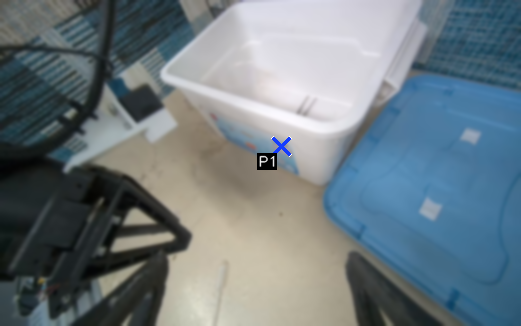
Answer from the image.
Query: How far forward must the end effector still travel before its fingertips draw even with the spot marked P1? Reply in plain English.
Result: The fingertips would draw even with the spot marked P1 after a forward move of 18.5 cm.
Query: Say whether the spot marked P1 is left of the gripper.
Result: No
